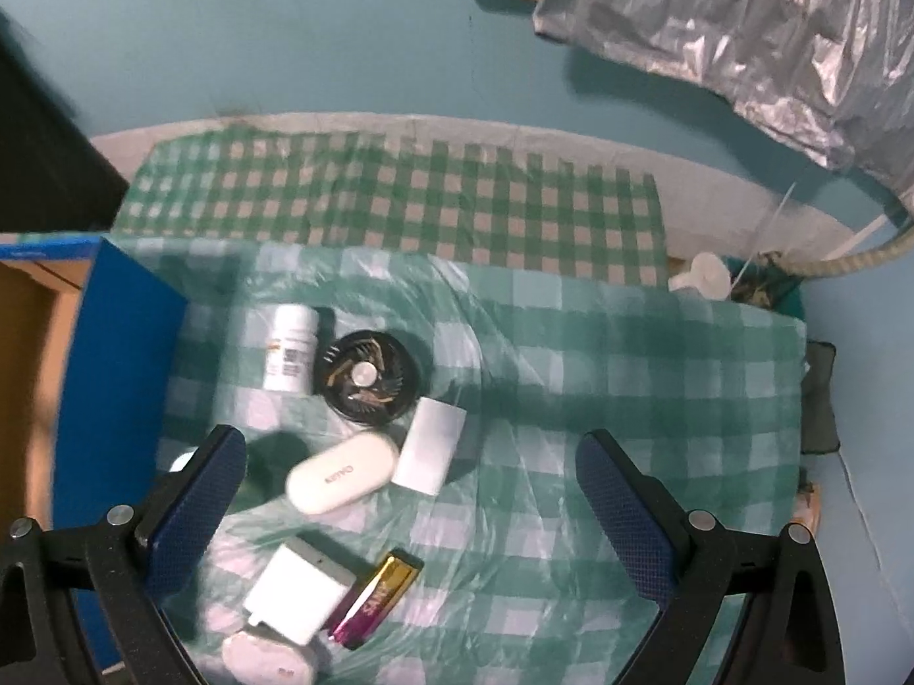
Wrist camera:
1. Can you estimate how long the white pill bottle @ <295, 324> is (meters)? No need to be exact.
Physically, the white pill bottle @ <295, 324> is about 0.06 m in length.
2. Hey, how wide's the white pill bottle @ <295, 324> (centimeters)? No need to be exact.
The true width of the white pill bottle @ <295, 324> is 3 cm.
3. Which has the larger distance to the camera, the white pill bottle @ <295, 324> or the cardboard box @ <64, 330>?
Of the white pill bottle @ <295, 324> and the cardboard box @ <64, 330>, the camera is farther from the cardboard box.
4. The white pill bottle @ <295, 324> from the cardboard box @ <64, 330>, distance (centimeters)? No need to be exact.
The vector from the white pill bottle @ <295, 324> to the cardboard box @ <64, 330> has a length of 27 cm.
